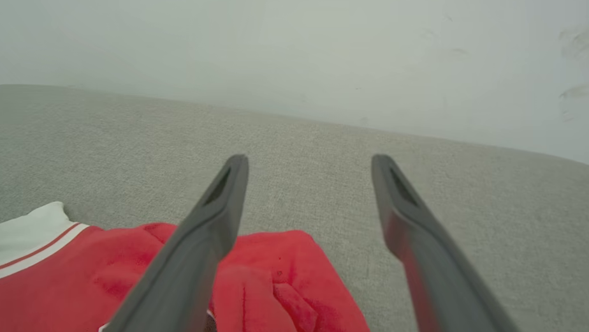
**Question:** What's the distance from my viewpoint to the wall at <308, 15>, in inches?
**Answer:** About 21.3 inches from the camera.

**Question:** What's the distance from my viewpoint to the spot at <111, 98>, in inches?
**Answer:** About 21.0 inches from the camera.

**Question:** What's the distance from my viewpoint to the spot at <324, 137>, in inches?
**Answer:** About 16.2 inches from the camera.

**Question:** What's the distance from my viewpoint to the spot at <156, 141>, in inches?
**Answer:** About 15.6 inches from the camera.

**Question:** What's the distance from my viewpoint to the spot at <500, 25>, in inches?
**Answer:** About 18.4 inches from the camera.

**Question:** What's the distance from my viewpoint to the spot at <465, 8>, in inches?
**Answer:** About 18.4 inches from the camera.

